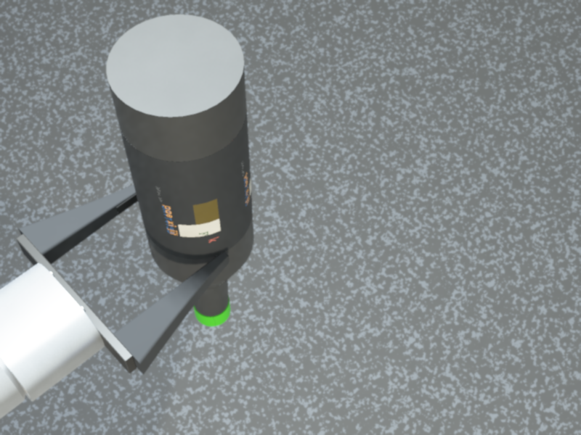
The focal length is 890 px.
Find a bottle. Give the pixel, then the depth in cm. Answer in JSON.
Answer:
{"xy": [187, 146], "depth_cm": 49.5}

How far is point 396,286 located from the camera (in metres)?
1.60

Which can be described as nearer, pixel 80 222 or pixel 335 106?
pixel 80 222

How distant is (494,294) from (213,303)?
0.99 metres

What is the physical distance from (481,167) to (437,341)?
1.151ft

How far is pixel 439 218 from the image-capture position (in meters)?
1.65

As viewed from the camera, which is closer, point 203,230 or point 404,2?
point 203,230

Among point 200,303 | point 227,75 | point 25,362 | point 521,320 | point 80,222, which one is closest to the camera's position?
point 227,75

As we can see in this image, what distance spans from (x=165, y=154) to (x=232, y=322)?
3.629ft

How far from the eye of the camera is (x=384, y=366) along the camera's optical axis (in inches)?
61.05

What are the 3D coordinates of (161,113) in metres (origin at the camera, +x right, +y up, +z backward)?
(-0.068, 0.055, -0.474)

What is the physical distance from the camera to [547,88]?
174.1 centimetres

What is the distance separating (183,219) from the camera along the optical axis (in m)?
0.56

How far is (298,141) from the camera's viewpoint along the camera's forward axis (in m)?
1.71

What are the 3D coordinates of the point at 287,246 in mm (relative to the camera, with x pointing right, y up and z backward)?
(-5, -53, -1633)

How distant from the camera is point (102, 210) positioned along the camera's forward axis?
24.07 inches

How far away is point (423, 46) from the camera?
1.78 m

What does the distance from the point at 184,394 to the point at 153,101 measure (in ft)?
3.70
